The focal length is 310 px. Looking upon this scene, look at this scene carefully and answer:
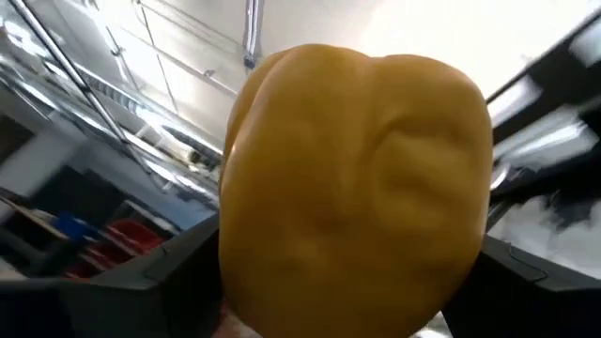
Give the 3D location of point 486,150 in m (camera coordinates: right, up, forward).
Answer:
(0.045, 0.005, 0.074)

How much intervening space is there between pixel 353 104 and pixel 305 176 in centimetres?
2.1

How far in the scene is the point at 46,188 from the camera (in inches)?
166.98

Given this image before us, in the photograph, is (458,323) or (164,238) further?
(164,238)

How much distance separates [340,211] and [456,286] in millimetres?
34

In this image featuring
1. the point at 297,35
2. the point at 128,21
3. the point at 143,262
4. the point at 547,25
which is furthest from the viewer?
the point at 128,21

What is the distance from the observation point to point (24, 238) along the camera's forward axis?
3.694 metres

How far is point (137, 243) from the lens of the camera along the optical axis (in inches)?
163.40

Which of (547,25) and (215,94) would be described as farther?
(215,94)

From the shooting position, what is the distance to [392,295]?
0.245 ft

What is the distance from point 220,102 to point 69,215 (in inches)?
107.03

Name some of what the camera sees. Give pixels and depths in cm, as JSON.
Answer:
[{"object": "yellow pepper", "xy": [357, 188], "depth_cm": 7.2}]

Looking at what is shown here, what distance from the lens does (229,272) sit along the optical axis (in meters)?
0.077

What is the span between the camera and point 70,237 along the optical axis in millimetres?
3866

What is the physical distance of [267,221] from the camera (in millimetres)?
74

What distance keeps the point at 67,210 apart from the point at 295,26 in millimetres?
4089

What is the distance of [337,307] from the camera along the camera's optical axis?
7.7 cm

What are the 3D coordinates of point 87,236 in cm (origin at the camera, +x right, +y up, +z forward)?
(-283.1, -84.9, 396.7)
